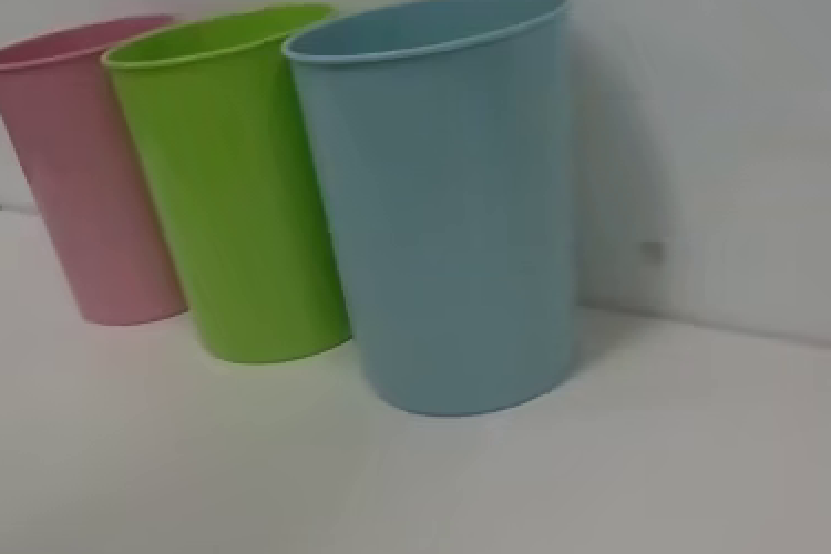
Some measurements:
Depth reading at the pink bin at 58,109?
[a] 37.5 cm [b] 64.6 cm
b
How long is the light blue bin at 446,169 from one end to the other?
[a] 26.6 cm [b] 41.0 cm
a
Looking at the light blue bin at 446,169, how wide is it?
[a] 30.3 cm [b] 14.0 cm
b
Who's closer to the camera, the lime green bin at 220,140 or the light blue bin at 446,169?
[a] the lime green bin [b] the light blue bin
b
